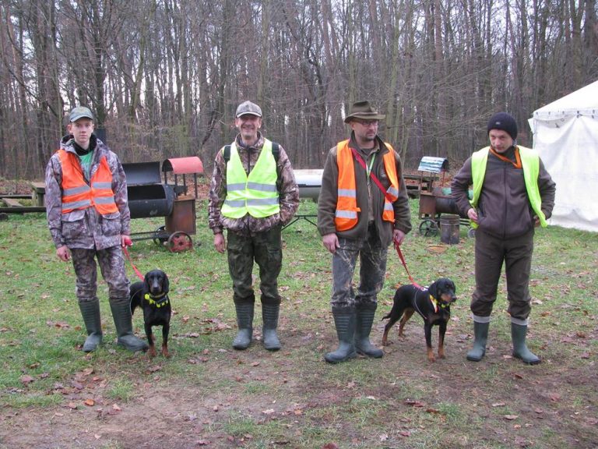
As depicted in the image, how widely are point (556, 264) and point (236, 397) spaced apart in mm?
6339

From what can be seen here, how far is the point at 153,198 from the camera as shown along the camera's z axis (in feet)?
29.9

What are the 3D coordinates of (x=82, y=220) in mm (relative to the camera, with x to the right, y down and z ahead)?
(-1787, -35, 4562)

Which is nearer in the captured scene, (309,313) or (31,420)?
(31,420)

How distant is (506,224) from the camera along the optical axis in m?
4.34

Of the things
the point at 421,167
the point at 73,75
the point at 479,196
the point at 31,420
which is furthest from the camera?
the point at 73,75

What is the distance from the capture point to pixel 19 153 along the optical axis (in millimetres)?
21969

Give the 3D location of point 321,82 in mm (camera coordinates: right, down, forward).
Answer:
(1073, -6871, 26672)

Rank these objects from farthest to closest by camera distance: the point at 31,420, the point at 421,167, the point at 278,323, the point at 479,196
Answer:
1. the point at 421,167
2. the point at 278,323
3. the point at 479,196
4. the point at 31,420

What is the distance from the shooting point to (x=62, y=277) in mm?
7891

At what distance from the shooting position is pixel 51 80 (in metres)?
20.0

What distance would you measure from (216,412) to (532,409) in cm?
215

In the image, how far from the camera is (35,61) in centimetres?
1962

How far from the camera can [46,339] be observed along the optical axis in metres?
5.21

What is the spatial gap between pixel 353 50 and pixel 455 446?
2190 cm

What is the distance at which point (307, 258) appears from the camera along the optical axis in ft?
30.1

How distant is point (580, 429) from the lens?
3.52 m

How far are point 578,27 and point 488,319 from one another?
68.5 ft

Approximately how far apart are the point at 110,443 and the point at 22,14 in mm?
22047

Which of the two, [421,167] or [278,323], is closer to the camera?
[278,323]

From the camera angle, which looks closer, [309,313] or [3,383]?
[3,383]

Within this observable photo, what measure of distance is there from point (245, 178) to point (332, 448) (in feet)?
7.53

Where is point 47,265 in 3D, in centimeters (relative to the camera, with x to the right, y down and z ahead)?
(-393, 64, 864)
